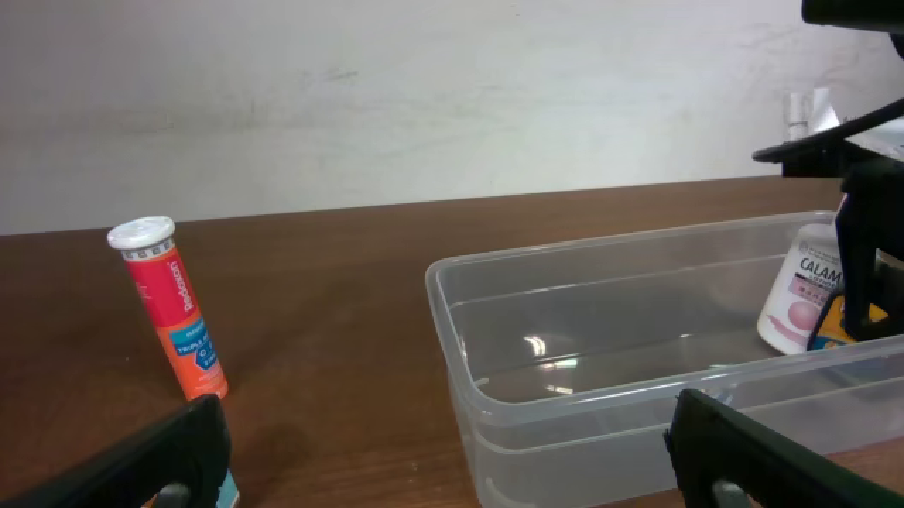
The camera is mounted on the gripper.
- Would a 10 cm advance of the TCP along its approach vector fall short of the box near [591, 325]? Format: JSON
- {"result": true}
- The box, left or right of the fingertips, and how much? Give it in centimetres. Format: JSON Count right as positive.
- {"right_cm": 10.3}
- Along the approach direction, how far is the small bottle near [139, 237] past the fingertips? Give it in centimetres. Format: JSON
- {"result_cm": 16.2}
- Compared with the jaws, is the small bottle near [139, 237] on the left or the right? Format: JSON
- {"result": "left"}
